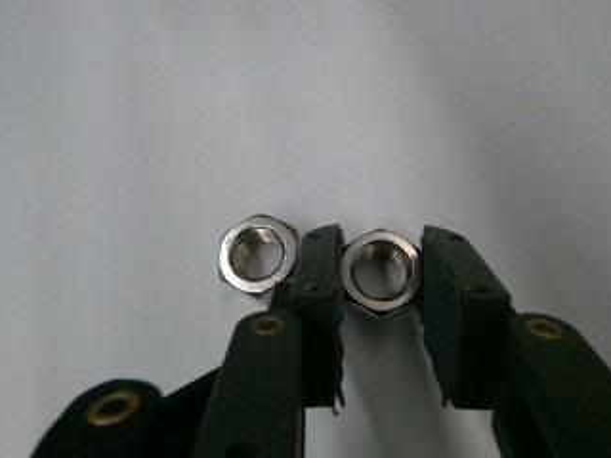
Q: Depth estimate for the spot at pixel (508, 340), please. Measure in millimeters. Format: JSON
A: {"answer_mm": 61}
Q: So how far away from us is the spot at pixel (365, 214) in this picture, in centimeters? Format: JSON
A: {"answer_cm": 12.0}
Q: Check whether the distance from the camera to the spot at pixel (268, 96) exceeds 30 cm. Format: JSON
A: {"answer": false}
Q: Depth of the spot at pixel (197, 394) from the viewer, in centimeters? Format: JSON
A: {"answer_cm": 6.3}
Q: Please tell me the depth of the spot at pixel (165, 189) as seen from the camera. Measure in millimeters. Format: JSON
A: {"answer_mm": 133}
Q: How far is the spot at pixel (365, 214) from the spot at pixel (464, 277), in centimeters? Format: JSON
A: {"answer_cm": 5.3}
